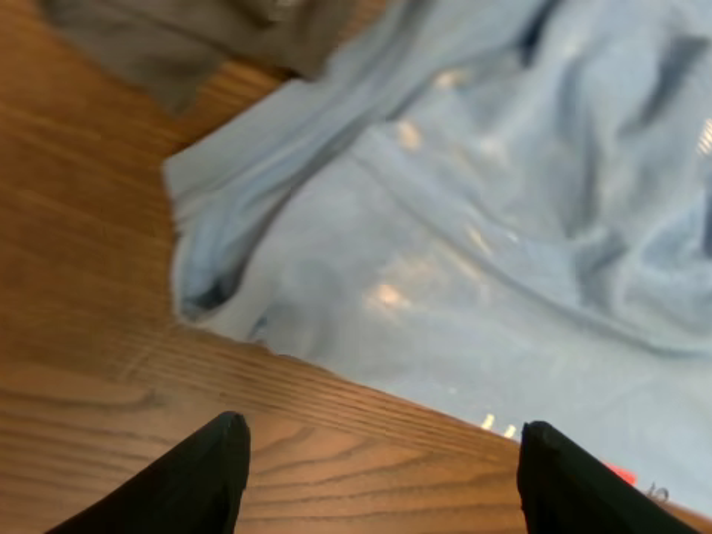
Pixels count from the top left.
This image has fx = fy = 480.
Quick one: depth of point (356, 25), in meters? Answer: approx. 0.189 m
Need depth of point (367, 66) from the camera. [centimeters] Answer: approx. 19.3 cm
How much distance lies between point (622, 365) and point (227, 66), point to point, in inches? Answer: approx. 9.1 in
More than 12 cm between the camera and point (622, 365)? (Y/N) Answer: Y
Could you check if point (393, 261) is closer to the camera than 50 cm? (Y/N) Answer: Y
